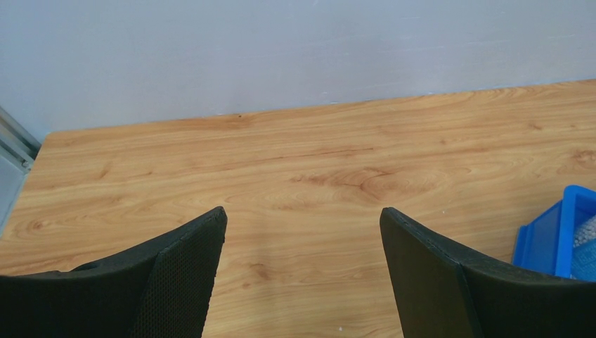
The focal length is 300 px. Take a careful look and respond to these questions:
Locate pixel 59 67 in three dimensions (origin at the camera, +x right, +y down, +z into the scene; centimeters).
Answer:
(-29.3, -12.6, 36.0)

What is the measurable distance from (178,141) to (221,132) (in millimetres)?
61

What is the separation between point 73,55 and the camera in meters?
0.351

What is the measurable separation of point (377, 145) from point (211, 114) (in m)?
0.246

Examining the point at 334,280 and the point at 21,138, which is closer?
the point at 334,280

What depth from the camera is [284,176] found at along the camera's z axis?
391mm

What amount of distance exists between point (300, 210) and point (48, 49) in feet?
1.122

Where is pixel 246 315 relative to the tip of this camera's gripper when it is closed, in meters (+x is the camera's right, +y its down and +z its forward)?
(-0.055, 0.121, 0.146)

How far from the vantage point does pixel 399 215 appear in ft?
0.424

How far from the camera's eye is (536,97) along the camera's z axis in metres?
0.480

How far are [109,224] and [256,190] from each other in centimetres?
17.4

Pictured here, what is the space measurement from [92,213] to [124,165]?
0.073 m

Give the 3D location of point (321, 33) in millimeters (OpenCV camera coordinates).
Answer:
(22, -171, 374)

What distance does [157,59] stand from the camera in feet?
1.213

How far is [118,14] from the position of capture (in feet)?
1.056

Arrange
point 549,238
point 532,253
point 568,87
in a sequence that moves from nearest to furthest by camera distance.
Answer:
point 549,238, point 532,253, point 568,87

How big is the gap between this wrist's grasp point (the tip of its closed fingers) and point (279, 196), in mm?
227

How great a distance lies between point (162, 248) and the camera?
8.9 centimetres

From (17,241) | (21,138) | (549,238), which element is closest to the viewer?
(549,238)

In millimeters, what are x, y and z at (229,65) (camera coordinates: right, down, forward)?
(-95, -137, 391)

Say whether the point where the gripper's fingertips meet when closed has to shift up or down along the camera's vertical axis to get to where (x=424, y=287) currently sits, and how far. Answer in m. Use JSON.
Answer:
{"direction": "down", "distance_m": 0.019}

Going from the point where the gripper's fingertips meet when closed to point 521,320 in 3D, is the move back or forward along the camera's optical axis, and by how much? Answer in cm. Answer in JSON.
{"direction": "back", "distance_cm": 9.2}

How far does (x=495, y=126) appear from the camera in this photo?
444mm

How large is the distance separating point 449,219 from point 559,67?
345 millimetres

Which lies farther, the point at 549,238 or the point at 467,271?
the point at 549,238

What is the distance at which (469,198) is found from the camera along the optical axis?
373 millimetres
